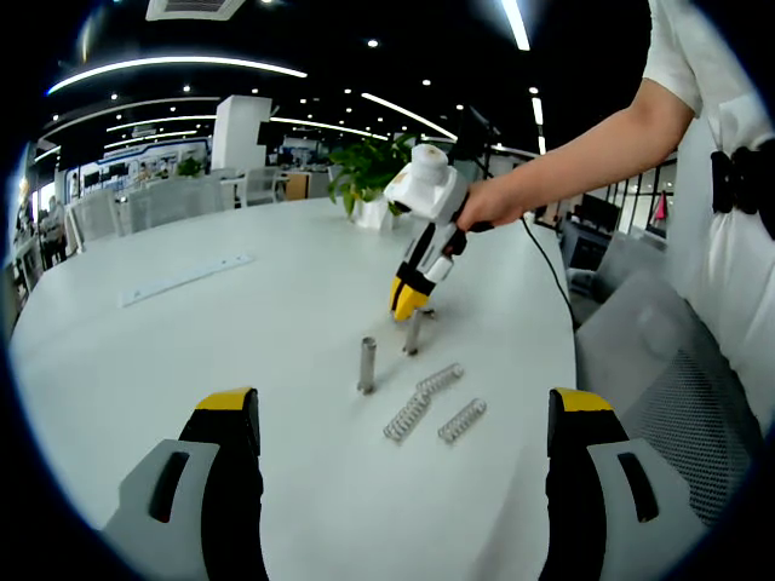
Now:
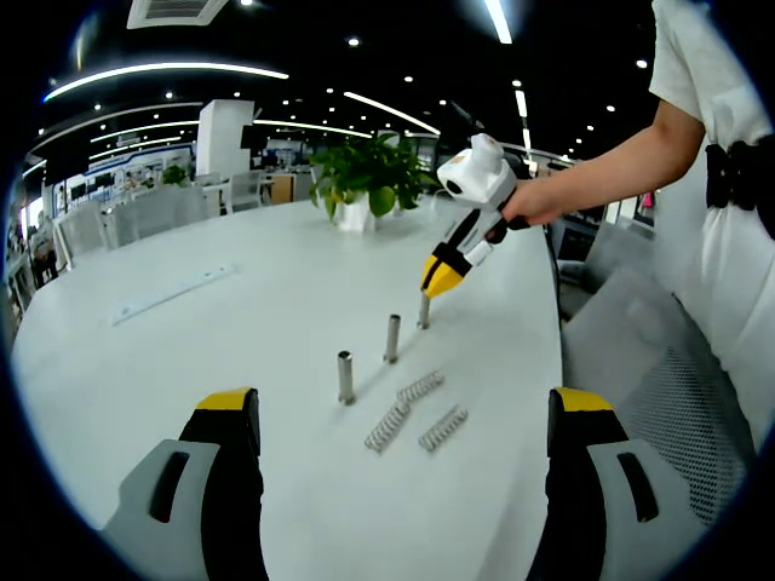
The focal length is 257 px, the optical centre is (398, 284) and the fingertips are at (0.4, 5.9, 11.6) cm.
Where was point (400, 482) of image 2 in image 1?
[418, 472]
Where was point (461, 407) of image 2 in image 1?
[480, 400]
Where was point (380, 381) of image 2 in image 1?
[400, 372]
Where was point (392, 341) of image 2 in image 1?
[413, 334]
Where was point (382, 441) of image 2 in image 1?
[401, 431]
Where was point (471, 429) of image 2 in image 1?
[488, 422]
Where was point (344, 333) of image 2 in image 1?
[362, 324]
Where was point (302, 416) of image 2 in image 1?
[318, 405]
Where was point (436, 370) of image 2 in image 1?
[456, 364]
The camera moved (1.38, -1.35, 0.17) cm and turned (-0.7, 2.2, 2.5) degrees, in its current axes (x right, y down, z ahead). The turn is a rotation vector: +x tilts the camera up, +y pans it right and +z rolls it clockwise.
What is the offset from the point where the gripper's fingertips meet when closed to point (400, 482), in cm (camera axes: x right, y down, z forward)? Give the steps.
In image 1: (418, 472)
Lens distortion: too large to triangulate
Estimated depth ≈ 15.2 cm
Right of the camera ≈ 0.1 cm
Down from the camera ≈ 15.0 cm
From the fingertips = (right, down, depth) - fingertips = (0.1, 15.0, 15.2) - (0.4, 5.9, 11.6) = (-0.3, 9.1, 3.6) cm
If I closed now, would that point be between the fingertips? no
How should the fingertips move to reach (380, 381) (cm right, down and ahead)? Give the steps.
In image 1: (400, 372)
Lens distortion: too large to triangulate
Estimated depth ≈ 25.0 cm
Right of the camera ≈ -1.8 cm
Down from the camera ≈ 10.0 cm
From the fingertips = (right, down, depth) - fingertips = (-1.8, 10.0, 25.0) - (0.4, 5.9, 11.6) = (-2.2, 4.1, 13.4) cm
If I closed now, would that point be between the fingertips? no
